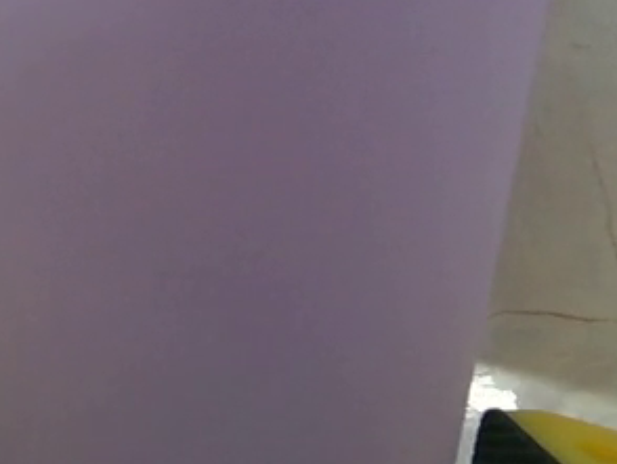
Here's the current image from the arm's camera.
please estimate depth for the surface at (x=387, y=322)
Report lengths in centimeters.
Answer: 9.9 cm.
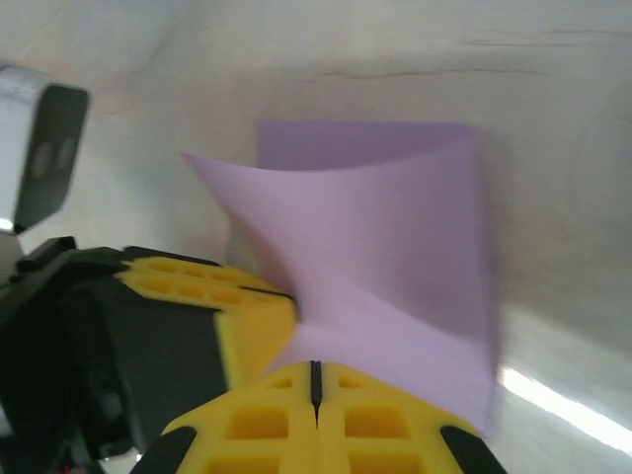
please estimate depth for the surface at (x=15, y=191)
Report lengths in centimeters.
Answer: 10.6 cm.
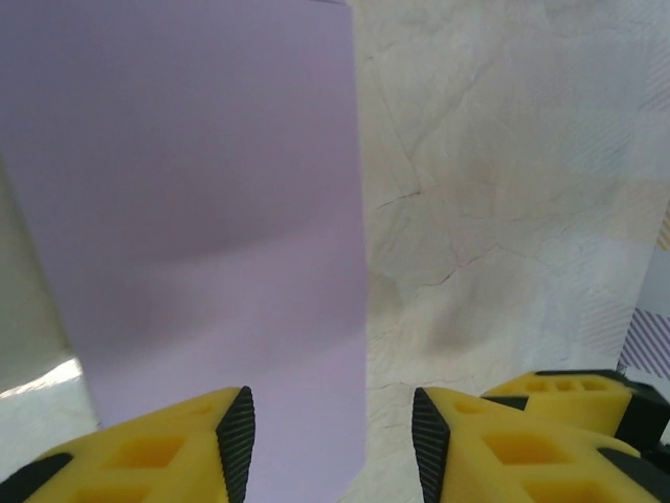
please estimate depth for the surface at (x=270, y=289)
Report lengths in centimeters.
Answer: 13.5 cm.
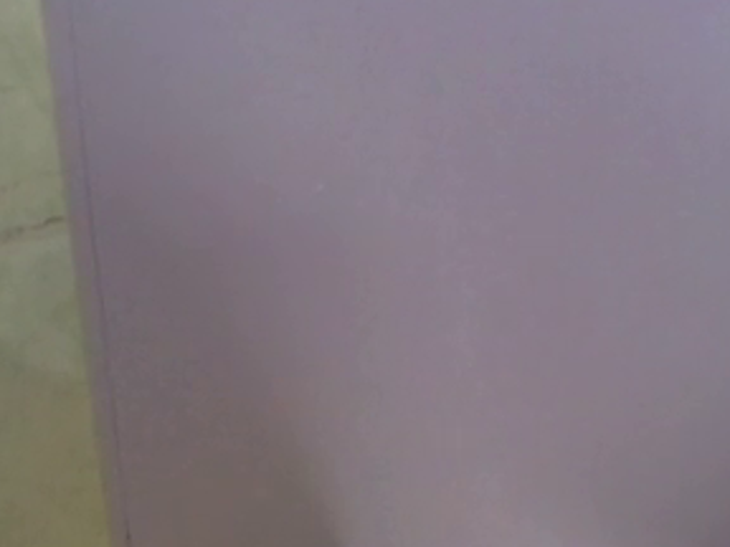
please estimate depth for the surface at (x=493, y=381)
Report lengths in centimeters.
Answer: 9.5 cm.
